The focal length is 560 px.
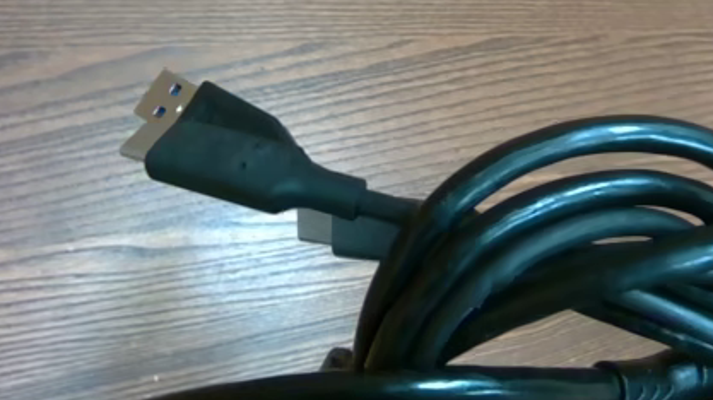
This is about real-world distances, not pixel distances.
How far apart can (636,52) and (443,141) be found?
9.10 inches

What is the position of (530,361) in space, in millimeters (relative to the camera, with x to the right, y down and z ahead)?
(126, 116, 395)

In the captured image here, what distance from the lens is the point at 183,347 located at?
0.333m

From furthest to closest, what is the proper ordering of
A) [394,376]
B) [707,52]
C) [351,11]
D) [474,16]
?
[707,52]
[474,16]
[351,11]
[394,376]

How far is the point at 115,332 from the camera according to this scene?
0.325 m

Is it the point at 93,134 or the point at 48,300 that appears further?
the point at 93,134

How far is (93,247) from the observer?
0.331m

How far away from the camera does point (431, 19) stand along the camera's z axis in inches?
17.14

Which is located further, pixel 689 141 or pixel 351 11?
pixel 351 11

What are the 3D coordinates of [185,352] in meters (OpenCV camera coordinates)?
(-0.099, 0.089, 0.333)

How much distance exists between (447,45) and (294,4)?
0.122 metres

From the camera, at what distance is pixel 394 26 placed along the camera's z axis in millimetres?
424

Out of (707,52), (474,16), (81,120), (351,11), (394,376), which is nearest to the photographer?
(394,376)

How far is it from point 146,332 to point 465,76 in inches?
11.41

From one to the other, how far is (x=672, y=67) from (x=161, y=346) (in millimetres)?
496

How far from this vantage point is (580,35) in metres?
0.479

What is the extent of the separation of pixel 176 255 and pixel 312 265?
0.271ft

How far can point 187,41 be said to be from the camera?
37.4cm

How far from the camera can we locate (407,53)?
1.385ft

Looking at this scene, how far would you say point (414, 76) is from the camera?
1.374 feet

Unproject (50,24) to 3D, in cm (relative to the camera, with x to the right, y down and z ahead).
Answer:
(-18.8, -10.8, 35.1)
